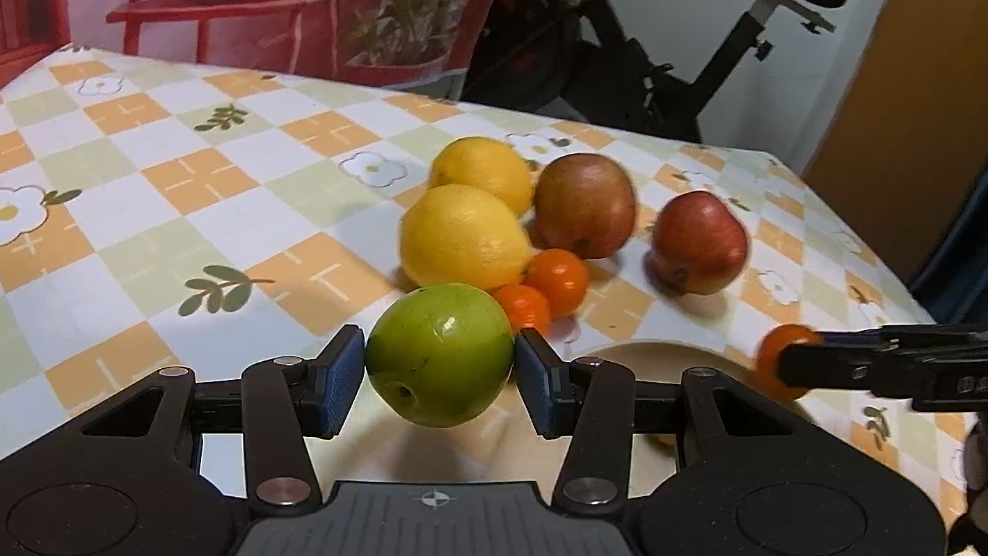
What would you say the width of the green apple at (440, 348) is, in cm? 4.4 centimeters
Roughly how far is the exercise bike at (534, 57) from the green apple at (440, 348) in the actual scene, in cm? 134.0 centimeters
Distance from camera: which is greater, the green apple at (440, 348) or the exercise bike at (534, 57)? The exercise bike
